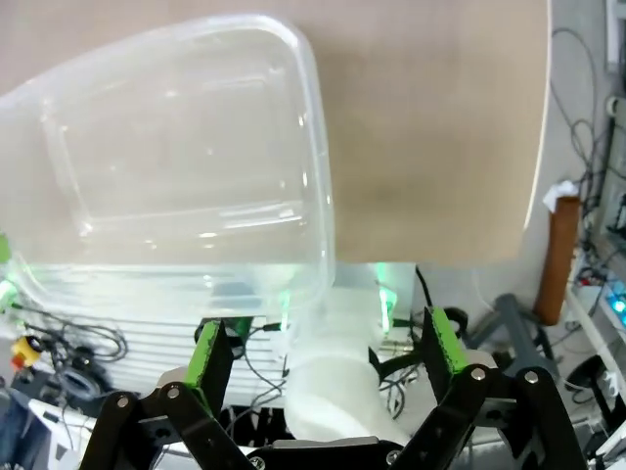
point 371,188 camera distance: 30.8 cm
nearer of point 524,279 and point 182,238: point 182,238
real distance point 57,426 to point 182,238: 90.6 cm
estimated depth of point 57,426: 73.8 cm
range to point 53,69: 25.6 cm
